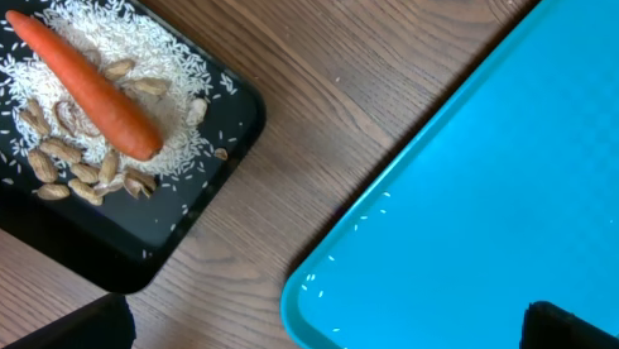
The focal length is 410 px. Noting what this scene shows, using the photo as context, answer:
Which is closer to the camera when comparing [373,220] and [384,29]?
[384,29]

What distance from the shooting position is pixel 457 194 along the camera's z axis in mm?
339

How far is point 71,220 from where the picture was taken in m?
0.331

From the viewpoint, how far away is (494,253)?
1.155ft

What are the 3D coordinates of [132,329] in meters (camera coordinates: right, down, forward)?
(-0.043, 0.037, 0.101)

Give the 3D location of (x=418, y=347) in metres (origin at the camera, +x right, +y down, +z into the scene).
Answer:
(0.100, 0.157, 0.370)

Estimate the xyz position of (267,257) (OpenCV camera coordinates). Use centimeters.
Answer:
(-3.5, 7.0, 34.8)

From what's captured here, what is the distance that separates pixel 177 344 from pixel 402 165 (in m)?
0.248

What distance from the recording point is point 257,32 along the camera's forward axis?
30.8 centimetres

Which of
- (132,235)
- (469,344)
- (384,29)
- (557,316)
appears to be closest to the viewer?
(557,316)

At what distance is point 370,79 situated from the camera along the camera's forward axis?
31.9cm

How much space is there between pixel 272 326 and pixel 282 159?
14.9 cm

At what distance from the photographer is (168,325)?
359 millimetres

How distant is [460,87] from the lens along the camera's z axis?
0.314 m

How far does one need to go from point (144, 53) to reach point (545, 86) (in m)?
0.312

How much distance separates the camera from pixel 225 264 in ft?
1.143

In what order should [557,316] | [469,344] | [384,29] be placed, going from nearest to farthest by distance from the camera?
[557,316] → [384,29] → [469,344]

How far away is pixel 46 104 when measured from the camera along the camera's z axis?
0.307 meters

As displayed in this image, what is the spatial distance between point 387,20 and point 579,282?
0.291 meters

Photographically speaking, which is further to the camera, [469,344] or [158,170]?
[469,344]

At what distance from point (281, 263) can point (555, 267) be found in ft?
0.806

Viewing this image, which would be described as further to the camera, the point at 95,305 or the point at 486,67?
the point at 486,67

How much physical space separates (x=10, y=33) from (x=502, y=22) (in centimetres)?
36.3
